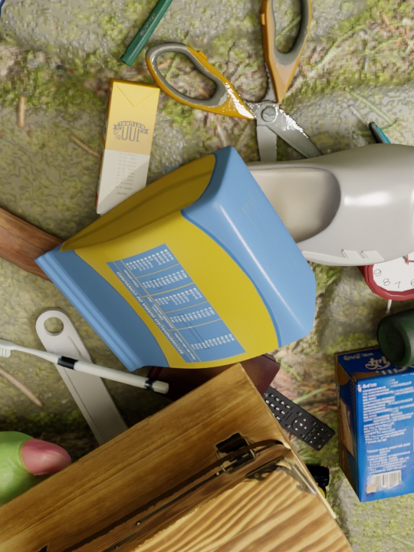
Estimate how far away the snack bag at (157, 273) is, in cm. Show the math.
Opposite edges: (104, 342), (283, 223)
Physical size ≈ 19.0 cm
Apparent size = √((283 − 104)² + (342 − 223)²) = 215 px
Focal length ≈ 700 px
Depth = focal length × physical size / apparent size = 700 × 19.0 / 215 = 61.9 cm
